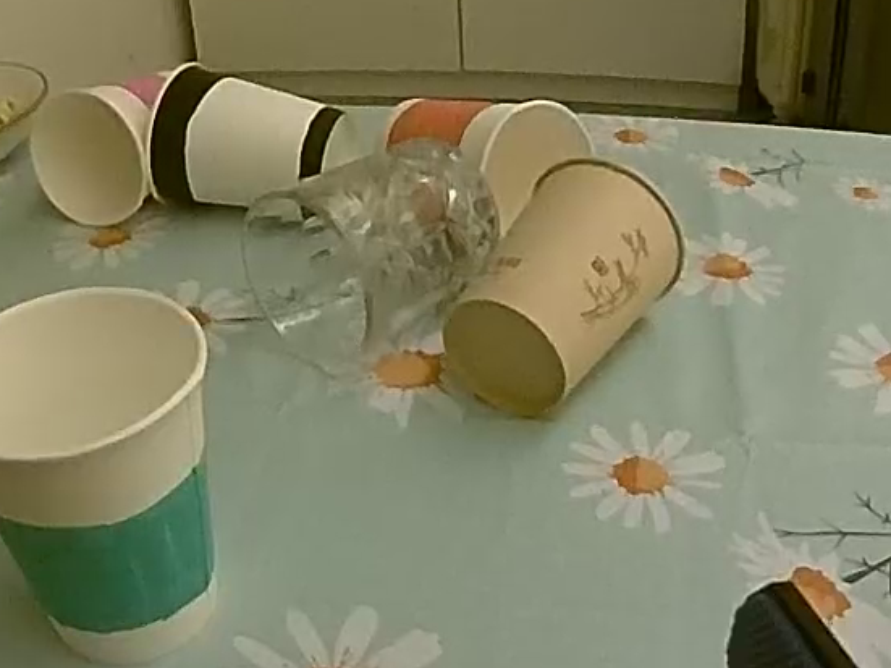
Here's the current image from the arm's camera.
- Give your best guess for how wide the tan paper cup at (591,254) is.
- 55 millimeters
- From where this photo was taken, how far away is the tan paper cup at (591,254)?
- 343 millimeters
